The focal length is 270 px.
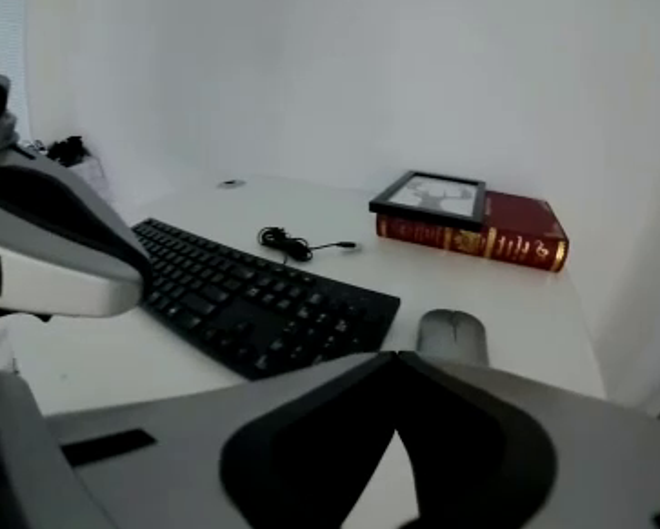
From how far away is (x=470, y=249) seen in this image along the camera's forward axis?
1.114ft

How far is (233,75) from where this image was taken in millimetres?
604

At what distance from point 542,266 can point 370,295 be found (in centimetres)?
24.0

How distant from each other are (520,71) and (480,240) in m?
0.296

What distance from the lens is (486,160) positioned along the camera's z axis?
40.9 cm

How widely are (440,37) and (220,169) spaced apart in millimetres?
682

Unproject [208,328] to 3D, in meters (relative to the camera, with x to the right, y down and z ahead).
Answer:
(-0.110, 0.058, 0.250)

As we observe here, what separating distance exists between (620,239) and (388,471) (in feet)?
1.801

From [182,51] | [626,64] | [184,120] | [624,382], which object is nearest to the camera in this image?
[626,64]

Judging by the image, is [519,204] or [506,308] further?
[519,204]

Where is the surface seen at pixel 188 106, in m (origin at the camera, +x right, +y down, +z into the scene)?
(-0.455, -0.457, 0.747)

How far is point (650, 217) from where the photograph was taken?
0.278 metres

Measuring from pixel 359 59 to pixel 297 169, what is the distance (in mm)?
291

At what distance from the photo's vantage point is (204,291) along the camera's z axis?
287 millimetres

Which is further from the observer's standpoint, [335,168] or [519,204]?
[335,168]

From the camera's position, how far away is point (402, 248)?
0.375 meters

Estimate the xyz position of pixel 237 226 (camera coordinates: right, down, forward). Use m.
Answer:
(-0.154, -0.060, 0.459)

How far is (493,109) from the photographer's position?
0.357 meters

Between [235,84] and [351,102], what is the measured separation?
0.341m

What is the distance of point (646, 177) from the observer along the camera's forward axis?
0.835 ft

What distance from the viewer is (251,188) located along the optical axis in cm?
62.8

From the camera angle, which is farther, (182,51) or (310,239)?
(182,51)

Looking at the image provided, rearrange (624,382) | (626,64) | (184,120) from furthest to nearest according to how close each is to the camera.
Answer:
1. (184,120)
2. (624,382)
3. (626,64)
